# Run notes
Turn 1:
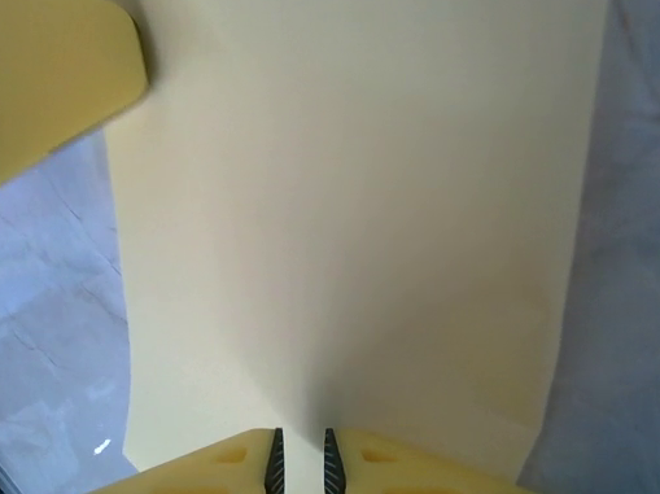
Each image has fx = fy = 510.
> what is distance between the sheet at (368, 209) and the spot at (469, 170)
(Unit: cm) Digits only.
1.6
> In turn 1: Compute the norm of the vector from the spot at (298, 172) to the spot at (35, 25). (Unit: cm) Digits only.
4.3
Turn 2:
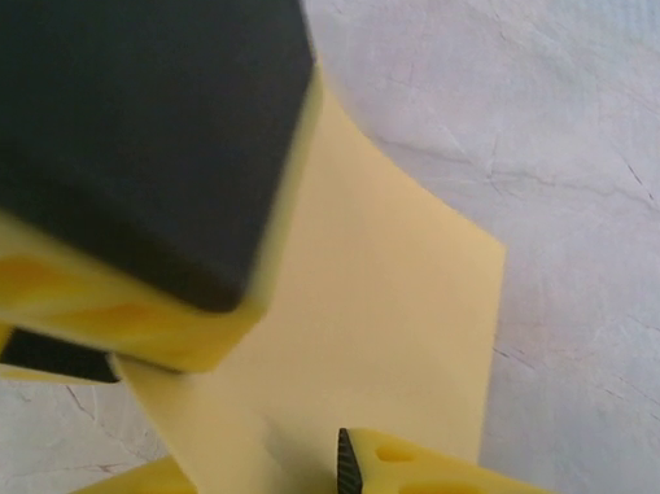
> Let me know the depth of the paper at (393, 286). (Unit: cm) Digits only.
15.6
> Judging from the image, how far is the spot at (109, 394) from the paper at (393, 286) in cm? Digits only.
8.5
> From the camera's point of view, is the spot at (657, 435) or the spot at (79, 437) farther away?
spot at (657, 435)
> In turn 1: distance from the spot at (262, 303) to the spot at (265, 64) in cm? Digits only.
4.2
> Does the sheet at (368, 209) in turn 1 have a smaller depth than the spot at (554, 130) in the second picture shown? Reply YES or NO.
YES
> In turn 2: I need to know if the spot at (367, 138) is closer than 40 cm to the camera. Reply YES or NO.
YES
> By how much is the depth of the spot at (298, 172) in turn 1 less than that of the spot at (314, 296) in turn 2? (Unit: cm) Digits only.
6.8
